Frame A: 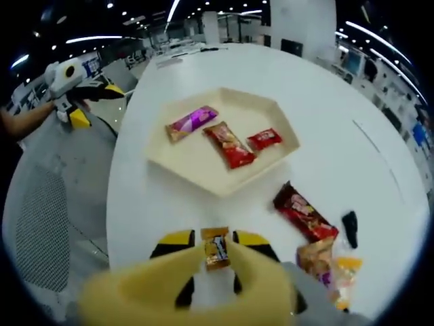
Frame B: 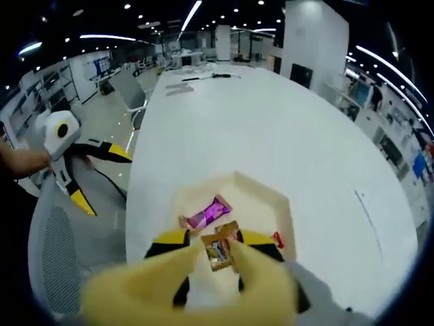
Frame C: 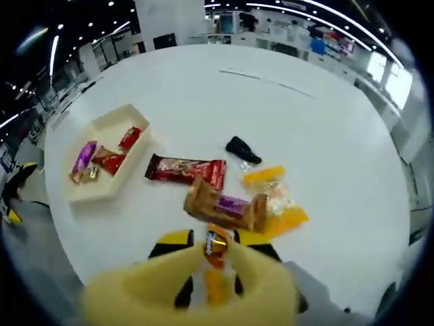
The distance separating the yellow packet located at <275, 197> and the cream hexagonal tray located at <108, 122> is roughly 332 millimeters.
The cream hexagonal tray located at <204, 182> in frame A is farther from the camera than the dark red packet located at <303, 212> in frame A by 44 millimeters.
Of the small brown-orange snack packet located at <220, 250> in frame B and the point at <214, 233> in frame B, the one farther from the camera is the point at <214, 233> in frame B.
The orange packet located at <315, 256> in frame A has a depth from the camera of 92 millimeters.
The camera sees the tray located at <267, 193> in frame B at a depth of 242 millimeters.
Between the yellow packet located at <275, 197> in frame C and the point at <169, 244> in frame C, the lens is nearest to the point at <169, 244> in frame C.
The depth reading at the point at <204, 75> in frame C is 346 millimeters.
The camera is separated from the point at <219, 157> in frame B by 336 millimeters.
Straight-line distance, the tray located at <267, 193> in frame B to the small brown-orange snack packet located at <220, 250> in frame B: 129 millimeters.
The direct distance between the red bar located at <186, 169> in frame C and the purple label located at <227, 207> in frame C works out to 65 millimeters.
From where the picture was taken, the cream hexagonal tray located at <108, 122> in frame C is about 236 millimeters away.
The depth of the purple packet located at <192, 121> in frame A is 211 millimeters.
